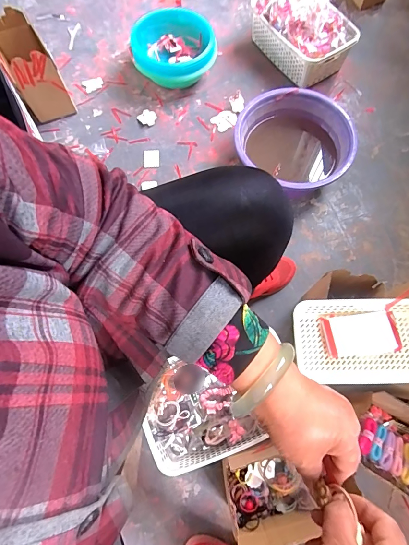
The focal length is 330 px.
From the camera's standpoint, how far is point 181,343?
27.1 centimetres

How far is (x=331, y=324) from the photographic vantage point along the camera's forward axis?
0.56 m

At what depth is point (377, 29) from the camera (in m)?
1.07

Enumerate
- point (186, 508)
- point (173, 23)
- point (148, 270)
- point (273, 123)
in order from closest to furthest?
point (148, 270)
point (186, 508)
point (273, 123)
point (173, 23)

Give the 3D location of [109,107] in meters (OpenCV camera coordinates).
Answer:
(-0.275, -0.478, 0.976)

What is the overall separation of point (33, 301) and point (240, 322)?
0.489 feet

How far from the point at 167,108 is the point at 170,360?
0.71 m

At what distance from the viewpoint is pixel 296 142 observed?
872mm

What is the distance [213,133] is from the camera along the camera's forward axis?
0.94 m

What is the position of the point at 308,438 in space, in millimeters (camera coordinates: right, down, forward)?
(80, 128, 252)

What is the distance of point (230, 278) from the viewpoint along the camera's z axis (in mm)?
274

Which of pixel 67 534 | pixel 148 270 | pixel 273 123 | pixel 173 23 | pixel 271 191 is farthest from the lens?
pixel 173 23

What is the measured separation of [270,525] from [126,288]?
0.51m

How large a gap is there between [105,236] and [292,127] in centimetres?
76.5

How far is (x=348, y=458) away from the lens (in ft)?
0.85

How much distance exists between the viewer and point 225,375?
263 millimetres

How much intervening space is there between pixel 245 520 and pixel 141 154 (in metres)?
0.86

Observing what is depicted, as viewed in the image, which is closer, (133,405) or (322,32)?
(133,405)

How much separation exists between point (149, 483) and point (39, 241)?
24.88 inches

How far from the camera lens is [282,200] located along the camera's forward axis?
0.33 metres

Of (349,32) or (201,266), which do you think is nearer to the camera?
(201,266)

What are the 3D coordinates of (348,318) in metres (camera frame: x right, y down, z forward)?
(0.247, 0.079, 0.559)
